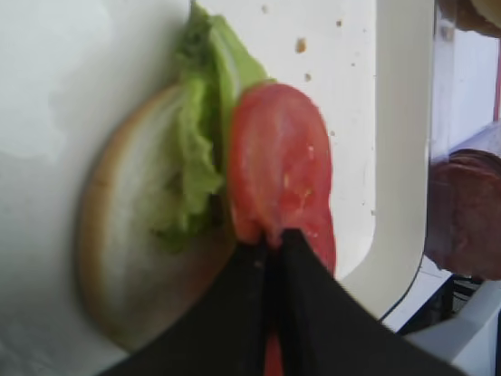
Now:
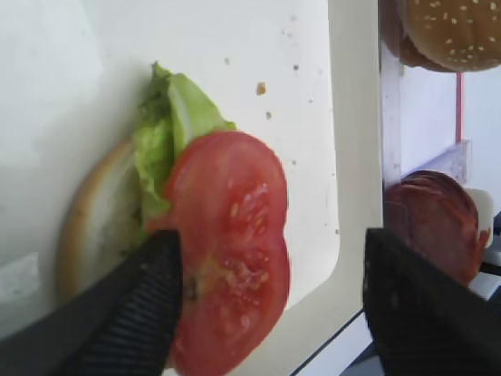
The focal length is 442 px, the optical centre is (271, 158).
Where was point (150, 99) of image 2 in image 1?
[189, 43]
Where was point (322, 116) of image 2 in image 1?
[365, 83]
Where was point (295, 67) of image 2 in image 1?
[339, 23]
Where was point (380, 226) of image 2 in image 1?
[424, 208]
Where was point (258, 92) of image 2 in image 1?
[297, 50]
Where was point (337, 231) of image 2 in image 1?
[373, 212]
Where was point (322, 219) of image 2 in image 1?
[359, 198]
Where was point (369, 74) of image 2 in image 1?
[421, 36]
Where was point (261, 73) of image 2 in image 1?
[301, 27]
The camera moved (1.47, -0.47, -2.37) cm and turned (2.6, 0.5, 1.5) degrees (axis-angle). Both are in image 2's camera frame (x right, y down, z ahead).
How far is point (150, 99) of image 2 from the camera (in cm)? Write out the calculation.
Same point in image 1: (189, 43)
Lens distortion: small
Corrected for the turn = (189, 43) rotated by (-2.6, -0.5, -1.5) degrees = (183, 66)
Disparity in x = 183 - 150 = 33 px
Pixels from centre = 183 - 271 = -88 px
Depth = (focal length * move right - pixels from centre * move ahead) / disparity = (442 * 1.47 - (-88) * (-2.37)) / 33 = (649.74 - 208.56) / 33 = 441.18 / 33 = 13.4 cm
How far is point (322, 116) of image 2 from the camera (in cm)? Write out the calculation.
Same point in image 1: (365, 83)
Lens distortion: small
Corrected for the turn = (365, 83) rotated by (-2.6, -0.5, -1.5) degrees = (359, 101)
Disparity in x = 359 - 322 = 37 px
Pixels from centre = 359 - 271 = 88 px
Depth = (focal length * move right - pixels from centre * move ahead) / disparity = (442 * 1.47 - 88 * (-2.37)) / 37 = (649.74 - (-208.56)) / 37 = 858.3 / 37 = 23.2 cm
